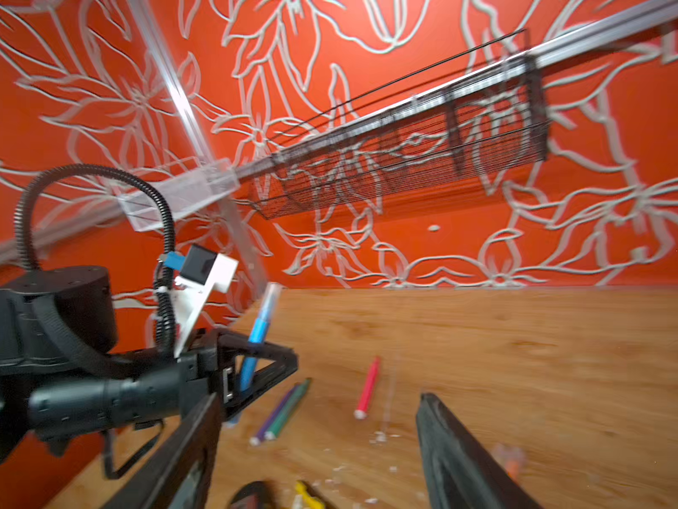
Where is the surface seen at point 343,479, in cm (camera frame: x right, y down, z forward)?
(0.4, 28.7, 39.7)

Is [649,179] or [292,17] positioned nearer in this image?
[649,179]

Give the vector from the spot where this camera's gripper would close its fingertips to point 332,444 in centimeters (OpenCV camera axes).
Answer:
(-0.5, 22.4, 34.8)

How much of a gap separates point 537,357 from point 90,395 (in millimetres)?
562

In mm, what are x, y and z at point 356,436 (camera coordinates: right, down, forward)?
(24, 259, 443)

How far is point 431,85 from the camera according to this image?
536 mm

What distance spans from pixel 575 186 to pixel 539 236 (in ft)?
0.334

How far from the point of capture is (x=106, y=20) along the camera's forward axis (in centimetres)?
66.2

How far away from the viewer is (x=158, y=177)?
0.751 meters

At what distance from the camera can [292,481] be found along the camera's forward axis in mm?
412

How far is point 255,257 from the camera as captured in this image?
0.992 m

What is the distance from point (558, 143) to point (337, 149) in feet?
1.372

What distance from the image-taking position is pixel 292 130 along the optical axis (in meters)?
0.705

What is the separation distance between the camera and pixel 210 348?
0.750 ft

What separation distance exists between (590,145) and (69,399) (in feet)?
2.388

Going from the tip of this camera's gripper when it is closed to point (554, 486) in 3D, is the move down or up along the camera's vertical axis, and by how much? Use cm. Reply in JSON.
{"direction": "down", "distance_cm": 18.6}

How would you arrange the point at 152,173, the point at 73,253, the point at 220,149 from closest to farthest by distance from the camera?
the point at 73,253 → the point at 152,173 → the point at 220,149

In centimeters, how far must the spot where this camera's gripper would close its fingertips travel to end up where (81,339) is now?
20.9

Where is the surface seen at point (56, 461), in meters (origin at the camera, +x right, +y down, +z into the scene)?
(-0.580, 0.397, 0.549)

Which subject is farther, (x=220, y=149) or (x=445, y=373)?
(x=220, y=149)

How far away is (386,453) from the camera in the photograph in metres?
0.410

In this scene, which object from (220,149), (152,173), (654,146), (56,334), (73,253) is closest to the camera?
(56,334)

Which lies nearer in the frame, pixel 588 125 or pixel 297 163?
pixel 588 125

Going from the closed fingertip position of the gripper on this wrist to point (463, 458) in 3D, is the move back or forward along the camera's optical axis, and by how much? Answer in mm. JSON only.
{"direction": "back", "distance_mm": 26}

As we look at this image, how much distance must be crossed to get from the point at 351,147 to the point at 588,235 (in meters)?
0.482

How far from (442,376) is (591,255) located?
1.174 feet

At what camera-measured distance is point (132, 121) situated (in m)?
0.701
